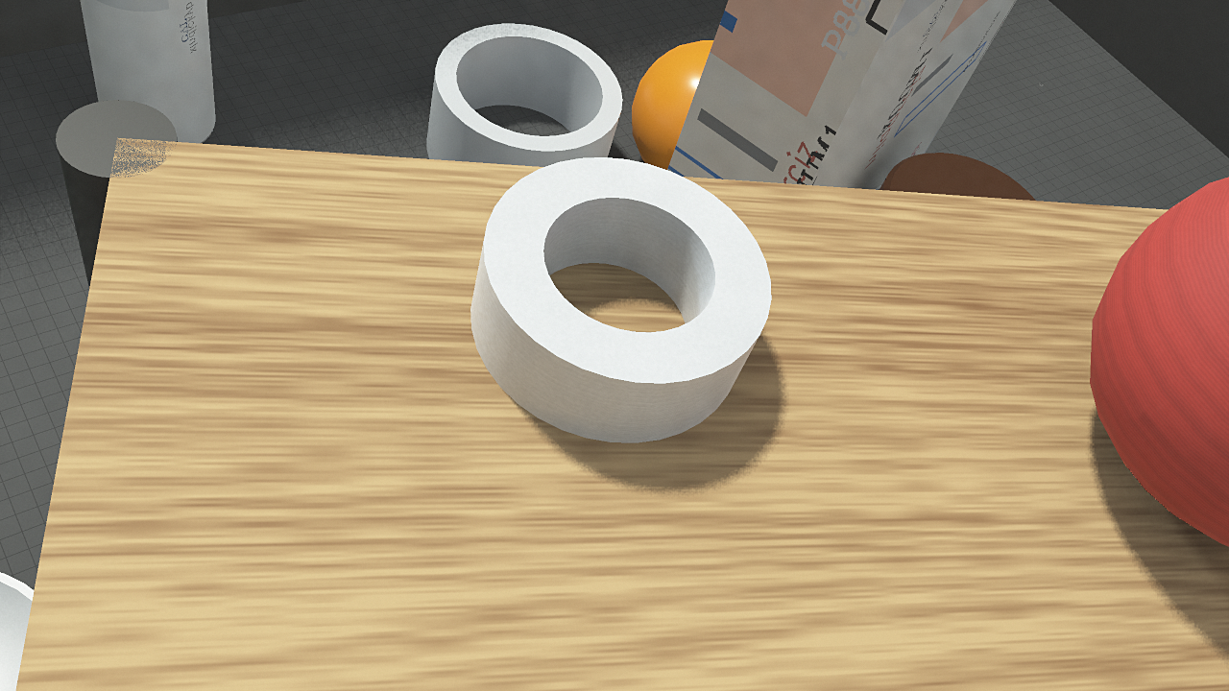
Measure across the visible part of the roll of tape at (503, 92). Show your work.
Real size ≈ 9.7 cm
Edge pixels: (433, 88), (621, 101)
Apparent size = √((621 - 433)² + (101 - 88)²) = 188 px
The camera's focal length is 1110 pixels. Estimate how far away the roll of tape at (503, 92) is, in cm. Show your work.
Depth = focal length · real size / apparent size = 1110 · 9.7 / 188 = 57.3 cm
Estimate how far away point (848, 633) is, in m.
0.188
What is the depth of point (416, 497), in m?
0.185
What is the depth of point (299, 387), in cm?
19.3
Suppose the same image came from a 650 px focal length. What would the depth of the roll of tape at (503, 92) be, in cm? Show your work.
Depth = focal length · real size / apparent size = 650 · 9.7 / 188 = 33.5 cm
